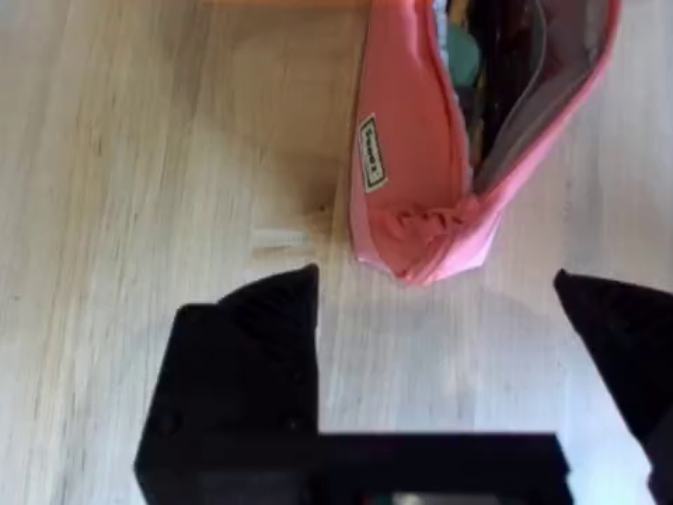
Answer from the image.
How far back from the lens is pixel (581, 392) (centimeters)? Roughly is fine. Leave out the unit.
29
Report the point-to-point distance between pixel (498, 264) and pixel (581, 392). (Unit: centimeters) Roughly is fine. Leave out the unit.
9
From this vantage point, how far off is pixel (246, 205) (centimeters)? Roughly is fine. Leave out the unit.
31
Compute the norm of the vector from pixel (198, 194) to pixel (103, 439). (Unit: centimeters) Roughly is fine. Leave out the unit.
15
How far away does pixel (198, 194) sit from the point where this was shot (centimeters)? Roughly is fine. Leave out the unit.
31
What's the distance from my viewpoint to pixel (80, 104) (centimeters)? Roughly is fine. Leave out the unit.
31
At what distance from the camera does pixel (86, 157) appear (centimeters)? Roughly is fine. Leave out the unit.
31
